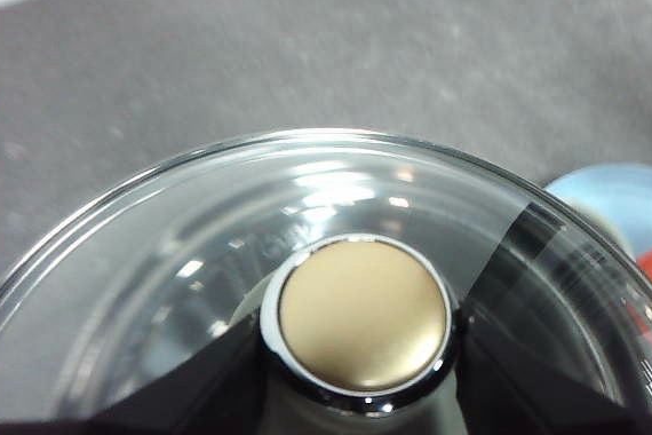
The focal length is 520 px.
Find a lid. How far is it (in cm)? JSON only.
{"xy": [167, 263], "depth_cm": 18.8}
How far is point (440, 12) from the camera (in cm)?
52.9
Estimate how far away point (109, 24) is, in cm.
51.0
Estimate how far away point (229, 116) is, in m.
0.449
